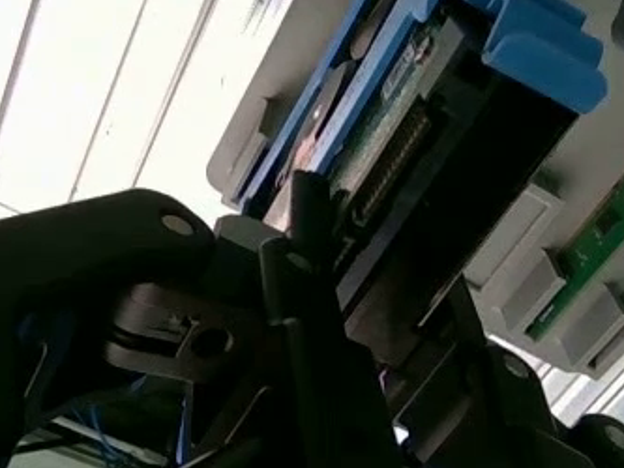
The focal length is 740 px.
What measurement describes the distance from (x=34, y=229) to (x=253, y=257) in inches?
1.46

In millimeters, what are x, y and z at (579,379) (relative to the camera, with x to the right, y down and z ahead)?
(137, 74, 373)

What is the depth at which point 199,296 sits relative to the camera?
0.107 meters

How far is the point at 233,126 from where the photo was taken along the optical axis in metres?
0.315

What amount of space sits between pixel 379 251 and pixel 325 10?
187 millimetres

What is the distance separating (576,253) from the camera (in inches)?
12.60

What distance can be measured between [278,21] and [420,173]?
19.4cm

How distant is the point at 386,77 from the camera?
0.530 ft

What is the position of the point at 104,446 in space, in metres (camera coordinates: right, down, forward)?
(-0.365, 0.373, 1.270)

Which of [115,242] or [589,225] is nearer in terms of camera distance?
[115,242]

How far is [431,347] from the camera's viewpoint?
0.439 feet

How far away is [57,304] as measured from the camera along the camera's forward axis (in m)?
0.091

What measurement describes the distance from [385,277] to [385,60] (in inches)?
2.24

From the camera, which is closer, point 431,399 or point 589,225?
point 431,399

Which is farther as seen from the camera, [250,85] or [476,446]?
[250,85]

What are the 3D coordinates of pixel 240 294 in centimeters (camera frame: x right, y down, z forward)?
(-1.1, 0.9, 11.2)

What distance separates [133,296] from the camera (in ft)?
0.340

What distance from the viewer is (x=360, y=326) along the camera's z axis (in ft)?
0.433

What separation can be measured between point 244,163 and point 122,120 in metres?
0.057

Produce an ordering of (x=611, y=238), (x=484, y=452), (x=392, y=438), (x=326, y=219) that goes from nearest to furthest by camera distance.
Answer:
(x=392, y=438), (x=484, y=452), (x=326, y=219), (x=611, y=238)

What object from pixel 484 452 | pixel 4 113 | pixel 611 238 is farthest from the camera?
pixel 4 113

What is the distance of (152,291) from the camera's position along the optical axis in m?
0.104

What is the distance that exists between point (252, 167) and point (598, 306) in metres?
0.168
